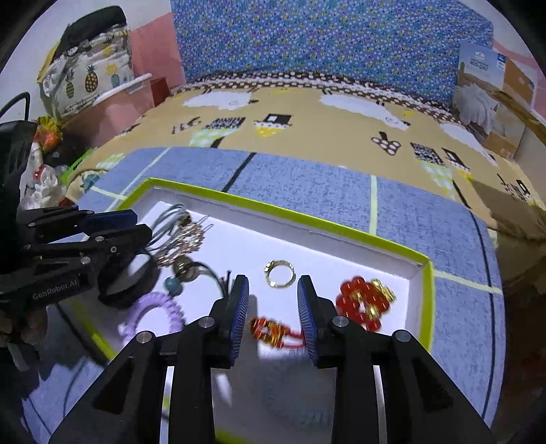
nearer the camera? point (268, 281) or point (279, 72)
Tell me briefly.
Point (268, 281), I think.
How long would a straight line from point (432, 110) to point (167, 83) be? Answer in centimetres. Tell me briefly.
My estimate is 154.8cm.
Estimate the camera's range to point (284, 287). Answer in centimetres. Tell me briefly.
Approximately 15.0cm.
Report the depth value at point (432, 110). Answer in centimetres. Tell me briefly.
71.4cm from the camera.
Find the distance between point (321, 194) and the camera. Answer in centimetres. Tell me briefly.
About 20.8cm.
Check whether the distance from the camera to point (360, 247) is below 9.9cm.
nope
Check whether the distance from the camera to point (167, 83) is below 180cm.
yep
